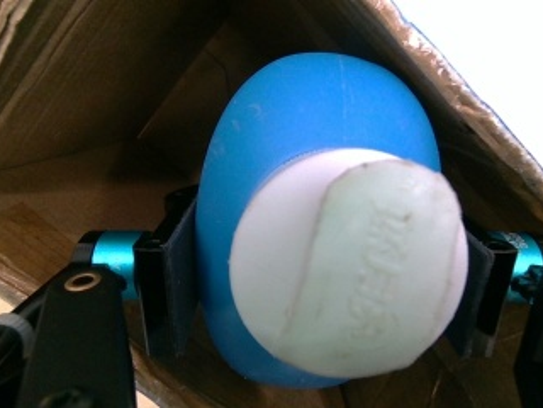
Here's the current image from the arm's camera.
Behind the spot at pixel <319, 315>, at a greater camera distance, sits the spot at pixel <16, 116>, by 1 in.
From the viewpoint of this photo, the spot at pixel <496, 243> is 3 in away.
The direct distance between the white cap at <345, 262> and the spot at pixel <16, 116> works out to 3 in.
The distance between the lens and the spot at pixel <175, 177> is 9 in.
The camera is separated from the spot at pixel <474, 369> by 4 in.
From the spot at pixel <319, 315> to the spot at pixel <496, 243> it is 2 in.
